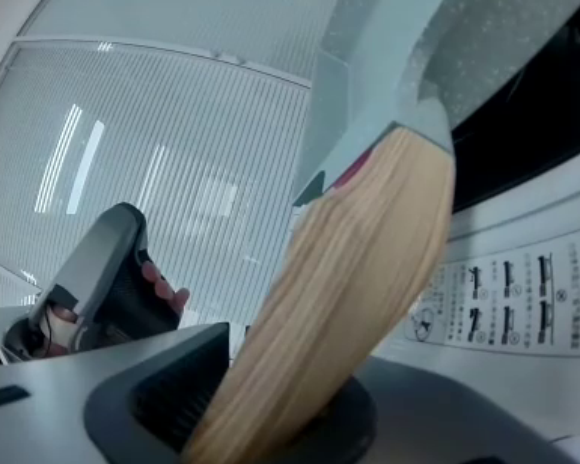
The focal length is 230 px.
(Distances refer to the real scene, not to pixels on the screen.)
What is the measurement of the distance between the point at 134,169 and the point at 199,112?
1.037 feet

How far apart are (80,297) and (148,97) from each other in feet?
2.88

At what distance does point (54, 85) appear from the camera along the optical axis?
1.796ft

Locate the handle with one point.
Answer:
[344,290]

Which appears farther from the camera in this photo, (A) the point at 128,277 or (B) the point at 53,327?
(A) the point at 128,277

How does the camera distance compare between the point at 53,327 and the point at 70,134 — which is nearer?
the point at 53,327

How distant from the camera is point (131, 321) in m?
0.15

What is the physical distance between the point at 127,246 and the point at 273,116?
0.78 m

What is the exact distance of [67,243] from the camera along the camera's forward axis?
611 mm

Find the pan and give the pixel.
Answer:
(442, 3)

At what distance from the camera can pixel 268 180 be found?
780 millimetres

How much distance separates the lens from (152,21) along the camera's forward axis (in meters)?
0.62

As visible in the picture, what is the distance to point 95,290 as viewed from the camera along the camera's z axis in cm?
10.7

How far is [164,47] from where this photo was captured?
0.65 m

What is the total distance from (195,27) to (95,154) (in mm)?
658

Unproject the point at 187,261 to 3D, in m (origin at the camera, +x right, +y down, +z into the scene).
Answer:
(-0.349, 0.105, 0.728)

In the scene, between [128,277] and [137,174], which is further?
[137,174]

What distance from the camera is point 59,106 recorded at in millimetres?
565

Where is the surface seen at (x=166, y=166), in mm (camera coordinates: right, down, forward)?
(-425, -230, 696)
